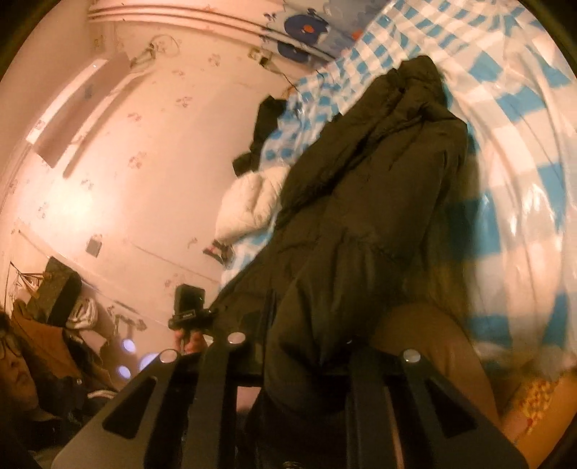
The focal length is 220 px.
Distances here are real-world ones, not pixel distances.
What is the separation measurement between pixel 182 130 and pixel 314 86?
0.799 metres

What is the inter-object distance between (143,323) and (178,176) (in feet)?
2.597

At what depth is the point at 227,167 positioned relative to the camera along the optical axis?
1.173 meters

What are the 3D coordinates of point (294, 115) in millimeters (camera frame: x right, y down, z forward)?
(17, -591, 919)

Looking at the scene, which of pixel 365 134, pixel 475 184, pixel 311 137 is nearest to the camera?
pixel 475 184

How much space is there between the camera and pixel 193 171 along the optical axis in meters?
1.097

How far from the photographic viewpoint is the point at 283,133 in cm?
91.4

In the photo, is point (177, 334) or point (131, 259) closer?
point (177, 334)

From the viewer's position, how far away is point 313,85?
2.814ft

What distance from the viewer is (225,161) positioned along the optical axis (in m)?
1.172

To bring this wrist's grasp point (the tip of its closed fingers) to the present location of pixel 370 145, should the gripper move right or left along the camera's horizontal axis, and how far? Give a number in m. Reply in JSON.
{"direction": "right", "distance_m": 0.130}

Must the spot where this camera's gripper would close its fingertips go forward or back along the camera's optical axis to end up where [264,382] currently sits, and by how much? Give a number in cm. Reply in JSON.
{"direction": "back", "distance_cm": 5.6}

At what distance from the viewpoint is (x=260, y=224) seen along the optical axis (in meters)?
0.773

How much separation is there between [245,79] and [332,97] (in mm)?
879

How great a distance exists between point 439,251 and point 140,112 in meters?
1.616

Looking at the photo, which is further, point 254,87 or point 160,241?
point 254,87

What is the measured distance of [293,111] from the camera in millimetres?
921

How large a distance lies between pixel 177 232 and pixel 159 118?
76.3 centimetres

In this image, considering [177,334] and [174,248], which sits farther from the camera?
[174,248]

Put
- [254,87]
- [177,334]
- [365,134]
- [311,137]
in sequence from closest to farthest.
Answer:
[365,134] → [177,334] → [311,137] → [254,87]

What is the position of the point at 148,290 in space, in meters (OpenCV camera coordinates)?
(-0.702, 0.239, 0.924)

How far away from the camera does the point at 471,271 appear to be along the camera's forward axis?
0.456ft

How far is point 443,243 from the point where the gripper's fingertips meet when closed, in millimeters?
153

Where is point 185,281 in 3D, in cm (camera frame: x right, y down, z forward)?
(-52.2, 19.4, 100.5)

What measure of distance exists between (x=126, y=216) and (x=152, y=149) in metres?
0.412

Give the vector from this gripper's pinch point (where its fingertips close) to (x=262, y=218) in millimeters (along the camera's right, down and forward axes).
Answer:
(-100, -119, 647)

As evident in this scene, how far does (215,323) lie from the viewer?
1.496 ft
